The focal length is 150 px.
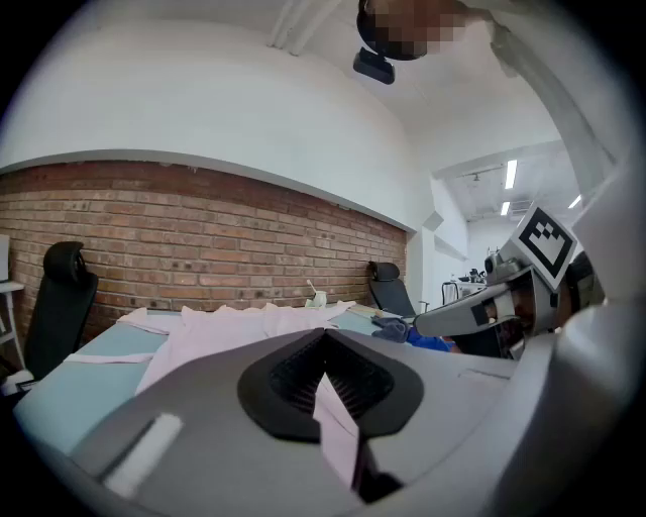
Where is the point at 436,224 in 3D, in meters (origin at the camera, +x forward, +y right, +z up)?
(1.549, 1.368, 0.386)

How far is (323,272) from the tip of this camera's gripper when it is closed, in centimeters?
84.6

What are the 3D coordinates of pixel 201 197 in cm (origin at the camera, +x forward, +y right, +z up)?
(58.0, -56.9, 28.1)

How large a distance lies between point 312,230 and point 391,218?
71.6 cm

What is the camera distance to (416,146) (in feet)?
5.013

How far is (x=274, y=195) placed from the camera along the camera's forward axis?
0.786m

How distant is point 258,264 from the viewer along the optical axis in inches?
28.90

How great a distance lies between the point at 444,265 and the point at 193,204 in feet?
12.325

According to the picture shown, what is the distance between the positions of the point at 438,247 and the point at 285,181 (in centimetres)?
272.6

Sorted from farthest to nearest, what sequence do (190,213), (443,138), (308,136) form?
(443,138), (308,136), (190,213)

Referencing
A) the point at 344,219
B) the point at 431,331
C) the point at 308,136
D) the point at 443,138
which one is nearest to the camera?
the point at 431,331

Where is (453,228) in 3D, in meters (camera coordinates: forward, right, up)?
(2.347, 2.510, 0.539)

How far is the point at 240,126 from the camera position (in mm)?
541

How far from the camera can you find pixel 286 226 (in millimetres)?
824

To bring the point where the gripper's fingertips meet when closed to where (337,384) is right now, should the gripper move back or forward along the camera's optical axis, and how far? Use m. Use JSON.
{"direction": "back", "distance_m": 0.025}

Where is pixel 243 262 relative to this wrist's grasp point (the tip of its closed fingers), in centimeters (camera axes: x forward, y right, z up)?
(58.3, -38.9, 2.8)

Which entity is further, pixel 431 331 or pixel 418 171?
pixel 418 171

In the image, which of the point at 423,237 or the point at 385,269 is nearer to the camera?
the point at 385,269

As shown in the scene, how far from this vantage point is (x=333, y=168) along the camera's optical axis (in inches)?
33.35

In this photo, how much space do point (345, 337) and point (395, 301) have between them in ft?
3.612

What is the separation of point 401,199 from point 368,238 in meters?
0.552

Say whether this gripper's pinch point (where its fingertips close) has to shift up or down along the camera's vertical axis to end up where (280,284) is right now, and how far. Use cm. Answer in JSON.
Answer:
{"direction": "down", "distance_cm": 9.4}

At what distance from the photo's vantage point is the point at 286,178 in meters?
0.689

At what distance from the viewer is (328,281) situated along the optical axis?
0.975m

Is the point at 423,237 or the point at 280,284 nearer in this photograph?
the point at 280,284

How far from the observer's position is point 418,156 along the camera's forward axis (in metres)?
1.513

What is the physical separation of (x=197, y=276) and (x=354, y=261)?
0.975m
